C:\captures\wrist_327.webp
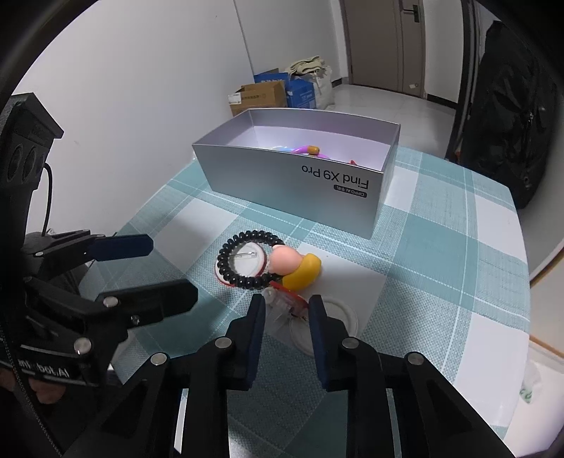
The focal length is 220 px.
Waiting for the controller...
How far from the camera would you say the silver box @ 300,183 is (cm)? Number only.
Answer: 16
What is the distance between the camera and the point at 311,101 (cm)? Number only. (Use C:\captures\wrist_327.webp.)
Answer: 114
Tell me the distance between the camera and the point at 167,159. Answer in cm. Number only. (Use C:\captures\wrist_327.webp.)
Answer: 86
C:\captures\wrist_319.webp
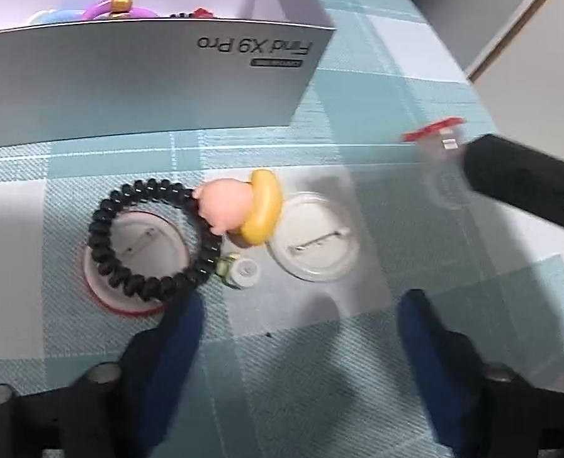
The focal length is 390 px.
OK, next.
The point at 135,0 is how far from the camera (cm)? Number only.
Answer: 18
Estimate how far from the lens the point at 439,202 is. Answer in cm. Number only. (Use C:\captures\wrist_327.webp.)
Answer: 17
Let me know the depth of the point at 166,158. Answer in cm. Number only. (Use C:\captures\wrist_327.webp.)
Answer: 85
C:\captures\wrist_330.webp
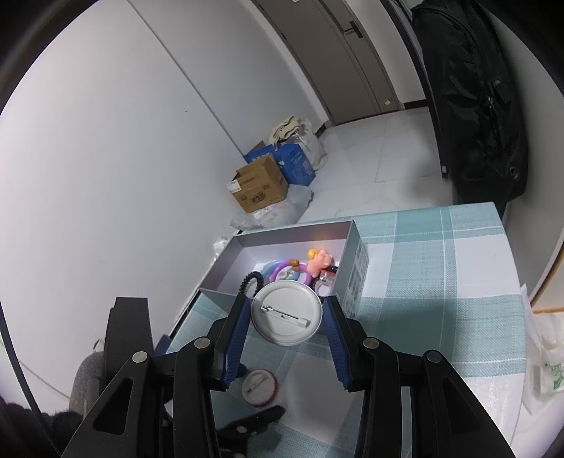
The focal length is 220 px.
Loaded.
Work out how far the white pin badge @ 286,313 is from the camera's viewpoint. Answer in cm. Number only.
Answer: 12
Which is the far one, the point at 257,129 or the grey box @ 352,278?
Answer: point at 257,129
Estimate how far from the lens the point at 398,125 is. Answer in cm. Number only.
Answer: 148
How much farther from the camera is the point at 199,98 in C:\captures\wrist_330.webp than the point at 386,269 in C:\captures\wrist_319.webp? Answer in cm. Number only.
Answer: 85
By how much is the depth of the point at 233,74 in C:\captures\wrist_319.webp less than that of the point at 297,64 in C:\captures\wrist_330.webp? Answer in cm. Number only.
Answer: 158
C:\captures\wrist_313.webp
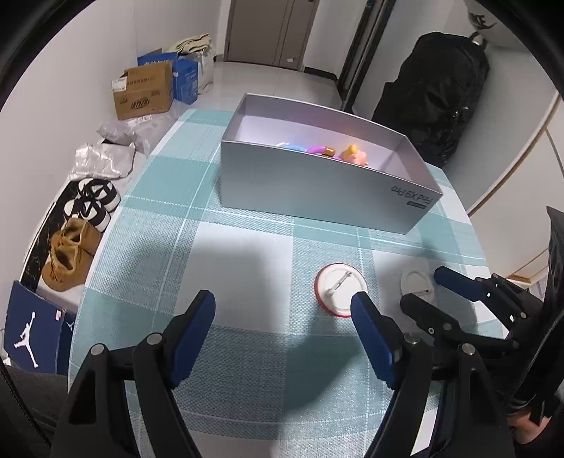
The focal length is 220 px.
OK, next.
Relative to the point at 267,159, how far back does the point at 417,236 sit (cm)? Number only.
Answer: 7
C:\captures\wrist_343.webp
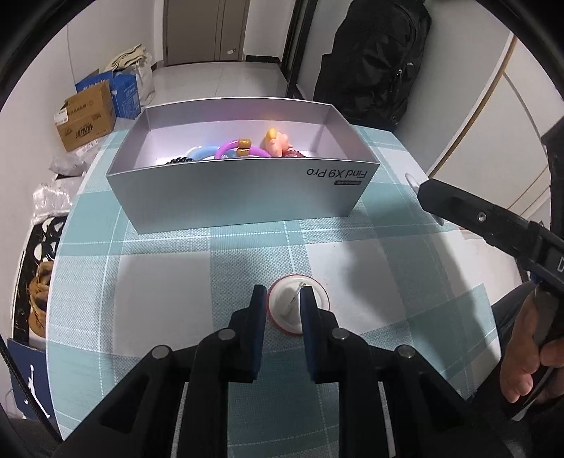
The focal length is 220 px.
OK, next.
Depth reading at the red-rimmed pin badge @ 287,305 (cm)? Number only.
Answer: 13
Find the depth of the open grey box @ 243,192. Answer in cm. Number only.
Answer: 13
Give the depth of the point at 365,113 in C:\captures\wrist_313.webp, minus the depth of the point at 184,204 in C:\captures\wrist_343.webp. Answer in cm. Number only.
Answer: 86
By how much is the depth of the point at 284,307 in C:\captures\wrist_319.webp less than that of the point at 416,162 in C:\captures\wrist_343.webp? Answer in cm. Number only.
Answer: 12
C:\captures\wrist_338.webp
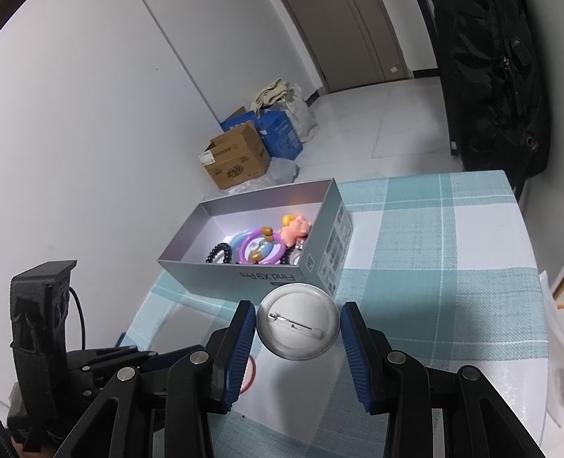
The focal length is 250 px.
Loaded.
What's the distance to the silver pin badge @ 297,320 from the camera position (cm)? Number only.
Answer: 12
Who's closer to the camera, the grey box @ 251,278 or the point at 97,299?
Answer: grey box @ 251,278
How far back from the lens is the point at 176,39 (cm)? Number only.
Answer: 100
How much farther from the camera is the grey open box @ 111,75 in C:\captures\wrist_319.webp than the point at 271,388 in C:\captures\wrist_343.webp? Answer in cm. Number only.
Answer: 2
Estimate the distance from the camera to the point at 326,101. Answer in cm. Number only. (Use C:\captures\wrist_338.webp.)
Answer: 208
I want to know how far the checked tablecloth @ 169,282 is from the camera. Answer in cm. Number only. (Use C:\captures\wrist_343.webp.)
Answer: 13
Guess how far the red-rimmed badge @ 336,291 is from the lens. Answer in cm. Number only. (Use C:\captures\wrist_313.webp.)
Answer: 15
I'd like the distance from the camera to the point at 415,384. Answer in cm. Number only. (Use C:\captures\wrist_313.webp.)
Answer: 5
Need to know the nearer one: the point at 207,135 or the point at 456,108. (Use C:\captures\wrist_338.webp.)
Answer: point at 456,108
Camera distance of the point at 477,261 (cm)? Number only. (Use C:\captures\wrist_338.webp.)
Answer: 15
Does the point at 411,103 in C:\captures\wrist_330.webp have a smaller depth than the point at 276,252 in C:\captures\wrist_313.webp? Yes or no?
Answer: no
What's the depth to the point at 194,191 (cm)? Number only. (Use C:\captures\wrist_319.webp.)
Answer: 15
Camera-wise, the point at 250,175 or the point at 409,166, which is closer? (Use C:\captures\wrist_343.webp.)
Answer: point at 250,175
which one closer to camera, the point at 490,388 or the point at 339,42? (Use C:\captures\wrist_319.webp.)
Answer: point at 490,388
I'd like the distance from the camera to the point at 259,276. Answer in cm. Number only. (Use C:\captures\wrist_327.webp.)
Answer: 15
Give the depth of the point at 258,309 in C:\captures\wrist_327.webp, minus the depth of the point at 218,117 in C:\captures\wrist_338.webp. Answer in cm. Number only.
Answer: -121
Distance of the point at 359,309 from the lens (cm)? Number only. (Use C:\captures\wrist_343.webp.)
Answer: 14
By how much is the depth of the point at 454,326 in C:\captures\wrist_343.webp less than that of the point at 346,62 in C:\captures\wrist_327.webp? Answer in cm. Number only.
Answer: 151
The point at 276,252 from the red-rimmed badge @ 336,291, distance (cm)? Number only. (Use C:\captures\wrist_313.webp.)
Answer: 5
